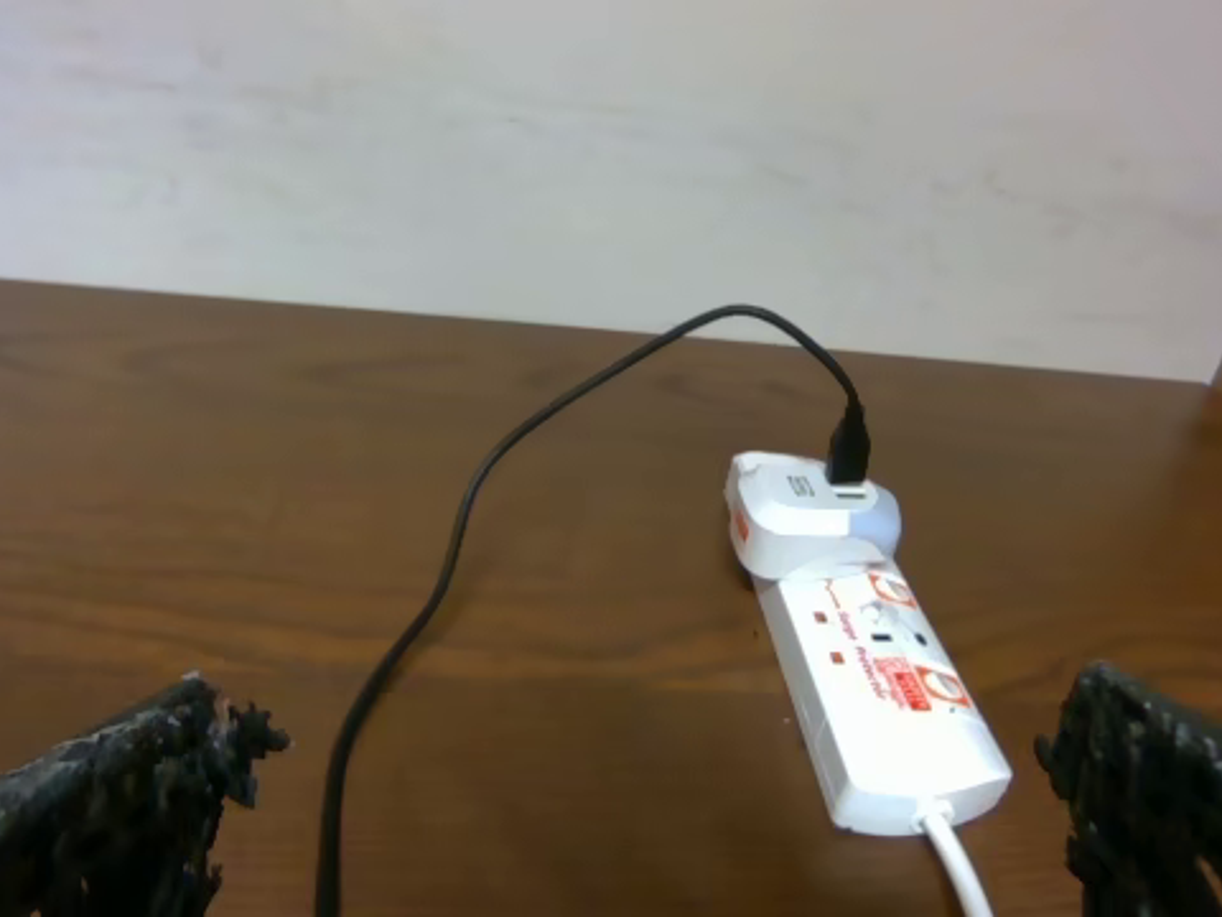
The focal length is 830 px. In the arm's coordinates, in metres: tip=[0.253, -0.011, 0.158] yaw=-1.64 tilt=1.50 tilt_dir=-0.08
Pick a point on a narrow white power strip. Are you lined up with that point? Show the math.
Narrow white power strip: at (912, 765)
Going straight down, the gripper lands: below the picture
Error right in the picture: about 0.112 m
Error up in the picture: about 0.126 m
Picture right, in the arm's axes = (cos(yaw), sin(yaw)) = (cos(-1.64), sin(-1.64)) = (-0.069, -0.998)
Picture up, in the arm's axes = (-sin(yaw), cos(yaw)) = (0.998, -0.069)
Move = error right * picture right + error up * picture up = 0.112 * (-0.069, -0.998) + 0.126 * (0.998, -0.069) = (0.118, -0.120) m
Target = tip + move = (0.253, -0.011) + (0.118, -0.120) = (0.371, -0.131) m
Distance to move = sqrt(0.118^2 + (-0.120)^2) = 0.168 m
Lined up (within 0.02 m)? 0.168 >= 0.02, so no
